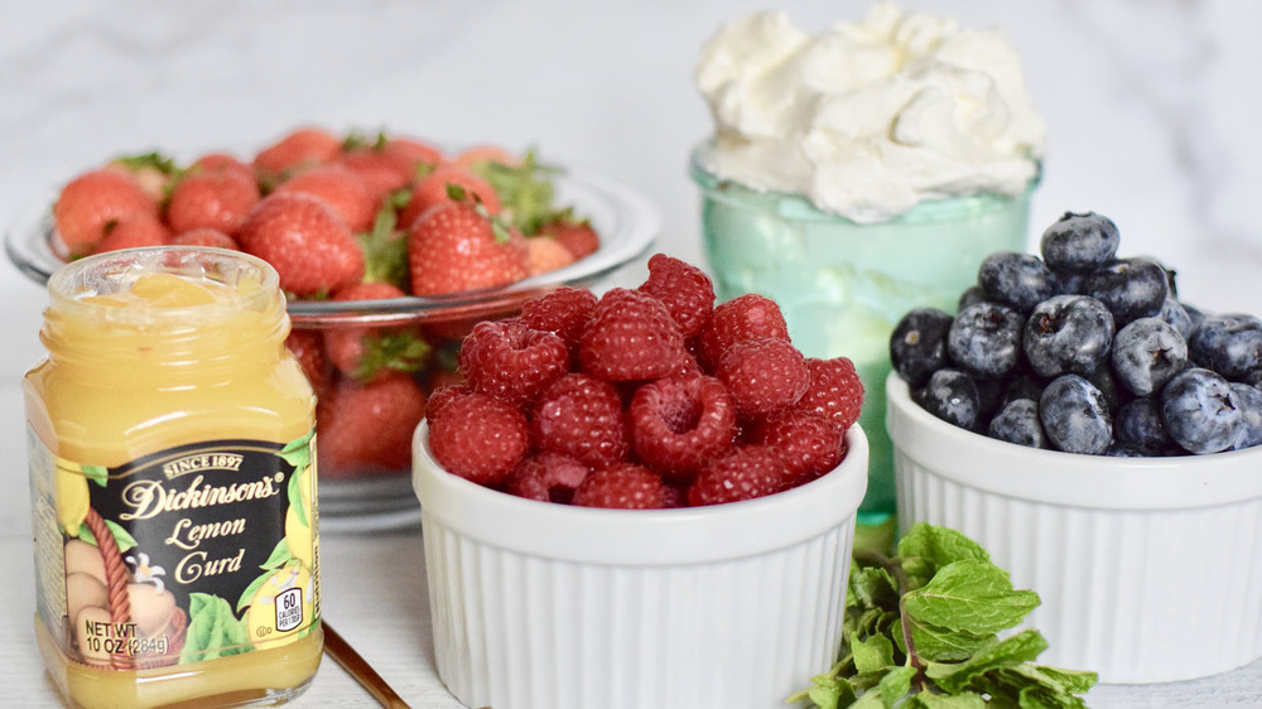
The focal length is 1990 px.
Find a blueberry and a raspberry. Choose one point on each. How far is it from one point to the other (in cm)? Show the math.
Blueberry: at (1068, 336), depth ≈ 49.0 cm
Raspberry: at (682, 424), depth ≈ 45.1 cm
Difference across the image ≈ 9.8 cm
Depth difference = 49.0 - 45.1 = 3.9 cm
Total distance = sqrt(difference across the image^2 + depth difference^2) = sqrt(9.8^2 + 3.9^2) = 10.5 cm
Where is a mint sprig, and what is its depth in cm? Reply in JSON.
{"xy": [940, 633], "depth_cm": 47.3}
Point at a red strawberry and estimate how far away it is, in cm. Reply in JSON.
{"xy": [303, 244], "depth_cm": 54.2}
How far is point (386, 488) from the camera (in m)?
0.571
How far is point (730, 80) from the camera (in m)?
0.599
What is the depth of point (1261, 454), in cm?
48.3
